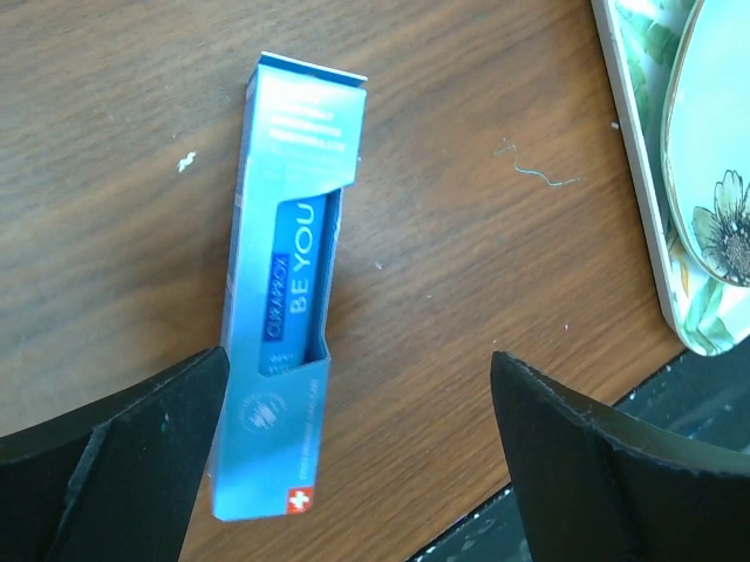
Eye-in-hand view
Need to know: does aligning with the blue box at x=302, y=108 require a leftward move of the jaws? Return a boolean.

true

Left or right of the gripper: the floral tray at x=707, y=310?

right

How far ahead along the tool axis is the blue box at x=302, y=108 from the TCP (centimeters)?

6.0 centimeters

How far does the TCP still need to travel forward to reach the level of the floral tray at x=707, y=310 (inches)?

4.1 inches

